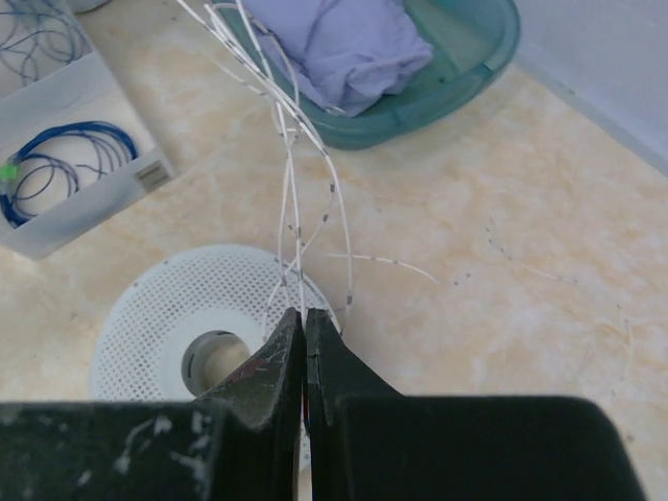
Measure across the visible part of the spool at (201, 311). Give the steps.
Real size ≈ 17.7 cm
Opposite edges: (91, 397), (273, 256)
Size in the image = √((273 − 91)² + (397 − 256)²) = 230 px
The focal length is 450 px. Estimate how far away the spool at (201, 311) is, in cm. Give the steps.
Depth = focal length × real size ÷ size in the image = 450 × 17.7 ÷ 230 = 34.6 cm
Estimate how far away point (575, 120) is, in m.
0.49
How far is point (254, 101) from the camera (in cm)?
50.6
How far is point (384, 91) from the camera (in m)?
0.44
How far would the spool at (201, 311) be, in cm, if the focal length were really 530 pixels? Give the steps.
Depth = focal length × real size ÷ size in the image = 530 × 17.7 ÷ 230 = 40.8 cm
